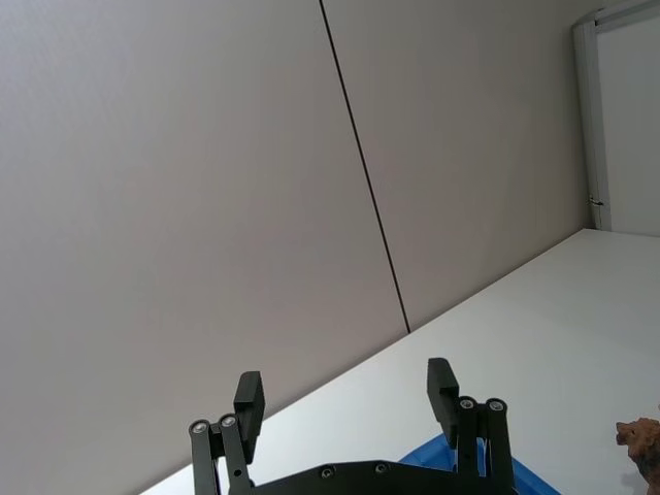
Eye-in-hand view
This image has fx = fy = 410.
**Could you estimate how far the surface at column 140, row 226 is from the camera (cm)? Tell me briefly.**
Roughly 42.1 cm.

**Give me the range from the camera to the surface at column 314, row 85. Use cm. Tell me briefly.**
48.7 cm.

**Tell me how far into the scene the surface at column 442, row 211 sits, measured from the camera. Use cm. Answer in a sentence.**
The surface at column 442, row 211 sits about 60.2 cm away.

